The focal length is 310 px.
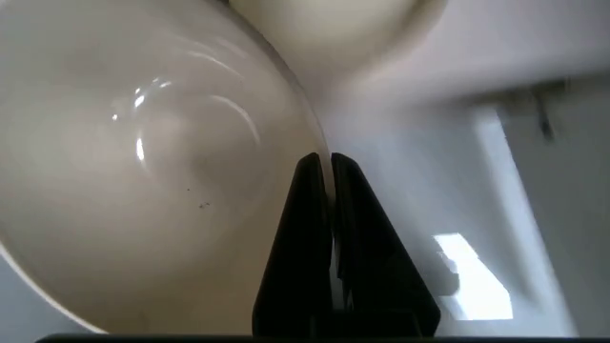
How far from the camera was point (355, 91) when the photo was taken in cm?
21.9

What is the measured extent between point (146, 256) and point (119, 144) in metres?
0.064

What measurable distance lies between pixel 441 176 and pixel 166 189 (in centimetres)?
52.3

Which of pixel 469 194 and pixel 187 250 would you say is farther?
pixel 469 194

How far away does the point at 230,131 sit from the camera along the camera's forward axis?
165mm

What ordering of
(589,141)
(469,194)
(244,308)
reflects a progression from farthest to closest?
1. (469,194)
2. (589,141)
3. (244,308)

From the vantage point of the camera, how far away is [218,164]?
0.171m

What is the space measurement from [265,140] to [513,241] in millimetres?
576

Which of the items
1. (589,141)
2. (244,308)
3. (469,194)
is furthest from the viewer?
(469,194)

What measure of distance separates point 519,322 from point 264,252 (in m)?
0.620

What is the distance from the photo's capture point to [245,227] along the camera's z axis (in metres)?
0.168

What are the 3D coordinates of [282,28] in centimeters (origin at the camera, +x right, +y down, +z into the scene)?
(-1.6, -10.5, 22.9)

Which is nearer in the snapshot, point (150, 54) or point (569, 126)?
point (150, 54)

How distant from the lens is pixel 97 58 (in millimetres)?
152

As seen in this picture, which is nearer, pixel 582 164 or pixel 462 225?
pixel 582 164

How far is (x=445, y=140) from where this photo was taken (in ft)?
1.892

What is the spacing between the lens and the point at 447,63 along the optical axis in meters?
0.205

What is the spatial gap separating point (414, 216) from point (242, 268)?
50.1cm

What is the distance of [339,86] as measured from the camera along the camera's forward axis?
0.727ft

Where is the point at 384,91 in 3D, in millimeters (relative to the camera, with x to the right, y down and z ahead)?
(55, -54, 214)

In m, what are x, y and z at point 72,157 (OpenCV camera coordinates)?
(-0.123, -0.007, 0.164)

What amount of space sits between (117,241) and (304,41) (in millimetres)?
176

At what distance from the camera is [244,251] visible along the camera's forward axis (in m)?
0.163
